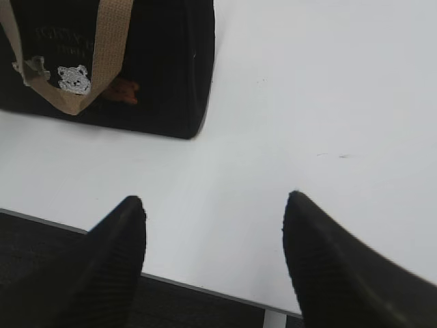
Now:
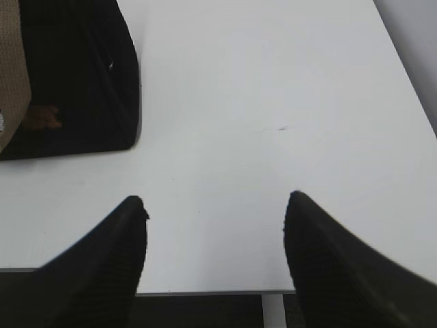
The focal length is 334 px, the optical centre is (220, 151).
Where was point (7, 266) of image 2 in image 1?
[57, 220]
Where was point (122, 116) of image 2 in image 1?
[194, 107]
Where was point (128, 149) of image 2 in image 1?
[188, 139]
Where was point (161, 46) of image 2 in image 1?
[238, 49]
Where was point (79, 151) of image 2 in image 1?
[144, 130]
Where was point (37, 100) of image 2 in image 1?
[124, 74]
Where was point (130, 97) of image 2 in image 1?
[204, 91]
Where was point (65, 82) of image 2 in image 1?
[155, 63]
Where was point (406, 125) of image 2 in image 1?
out of view
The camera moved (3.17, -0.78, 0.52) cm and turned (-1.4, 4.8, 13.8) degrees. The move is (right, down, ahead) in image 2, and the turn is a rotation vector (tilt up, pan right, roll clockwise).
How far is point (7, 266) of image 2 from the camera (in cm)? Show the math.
Same point in image 1: (57, 220)
Lens distortion: small
Corrected for the turn = (57, 220) rotated by (1.4, -4.8, -13.8) degrees = (44, 256)
Shift in x = 44 − 7 = 37 px
Pixels from centre = 44 − 220 = -176 px
Depth = (focal length × move right − pixels from centre × move ahead) / shift = (334 × 3.17 − (-176) × 0.52) / 37 = (1058.78 − (-91.52)) / 37 = 1150.3 / 37 = 31.1 cm
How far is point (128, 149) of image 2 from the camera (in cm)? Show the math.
Same point in image 1: (188, 139)
Lens distortion: small
Corrected for the turn = (188, 139) rotated by (1.4, -4.8, -13.8) degrees = (157, 142)
Shift in x = 157 − 128 = 29 px
Pixels from centre = 157 − 220 = -63 px
Depth = (focal length × move right − pixels from centre × move ahead) / shift = (334 × 3.17 − (-63) × 0.52) / 29 = (1058.78 − (-32.76)) / 29 = 1091.54 / 29 = 37.6 cm
